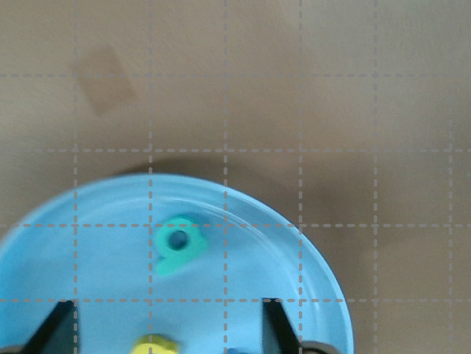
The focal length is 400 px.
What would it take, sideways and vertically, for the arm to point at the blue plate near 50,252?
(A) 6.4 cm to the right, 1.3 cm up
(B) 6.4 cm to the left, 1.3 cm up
(B) 6.4 cm to the left, 1.3 cm up

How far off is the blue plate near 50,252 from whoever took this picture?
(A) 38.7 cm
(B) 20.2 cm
(B) 20.2 cm

